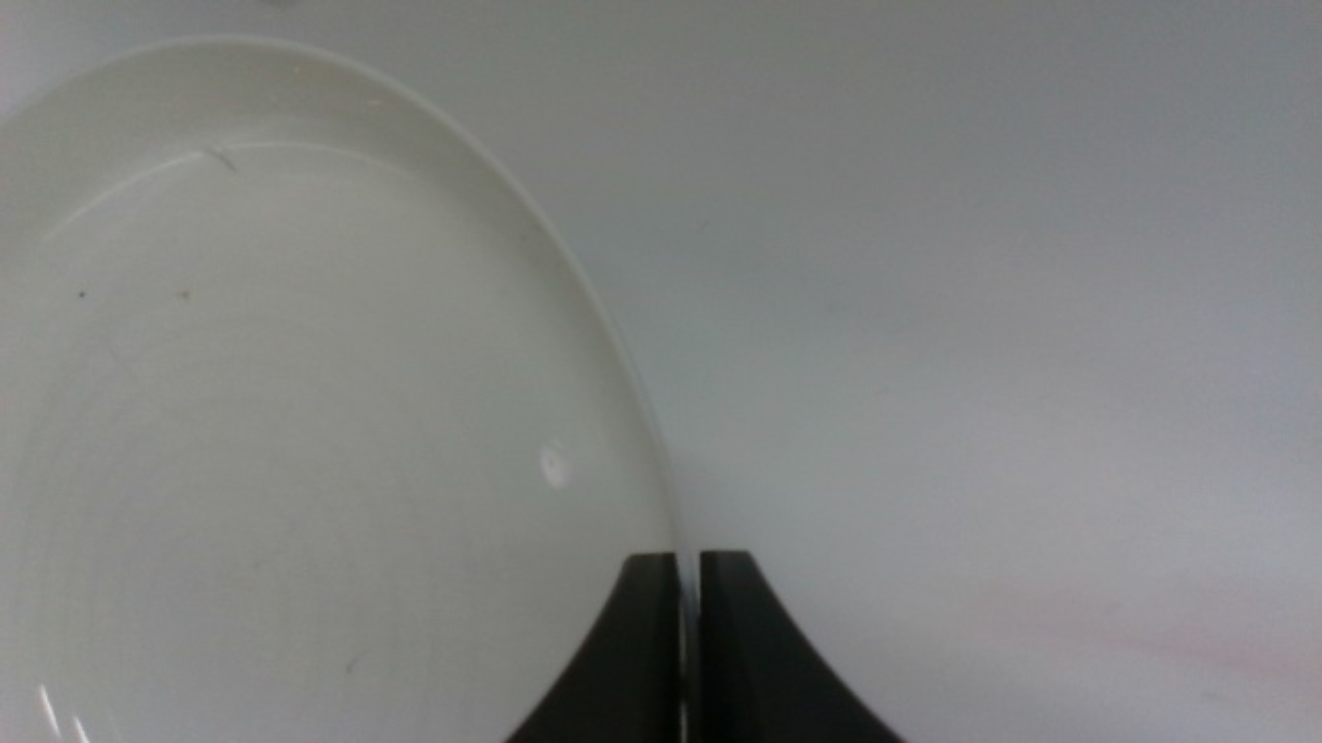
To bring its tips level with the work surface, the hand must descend 16 cm.
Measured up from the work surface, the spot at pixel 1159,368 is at 0 cm.
